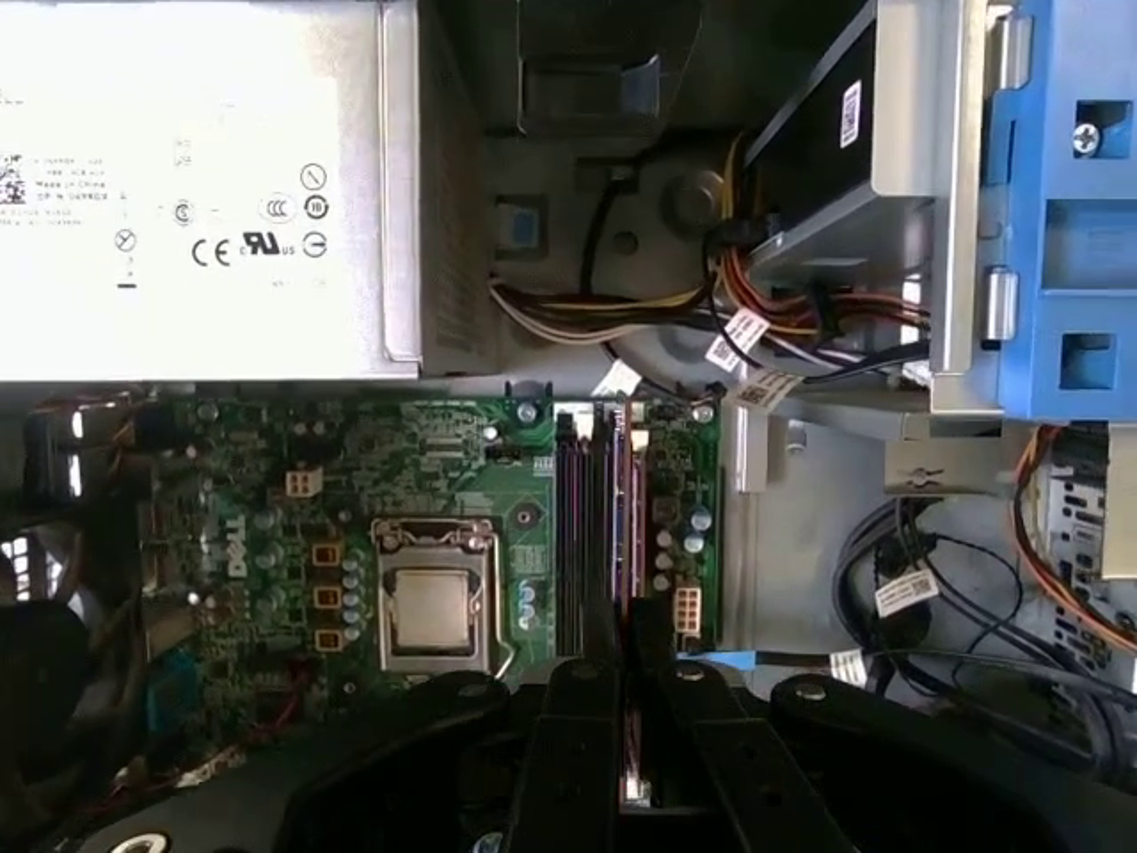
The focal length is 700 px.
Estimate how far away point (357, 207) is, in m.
0.143
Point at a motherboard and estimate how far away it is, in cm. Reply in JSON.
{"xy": [361, 546], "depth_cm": 29.4}
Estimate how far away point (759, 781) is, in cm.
8.3
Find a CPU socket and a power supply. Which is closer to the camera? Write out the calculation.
CPU socket: pixel (436, 560), depth ≈ 29.1 cm
Power supply: pixel (242, 194), depth ≈ 14.2 cm
Comparison: 14.2 < 29.1
Answer: power supply
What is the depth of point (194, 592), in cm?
29.7
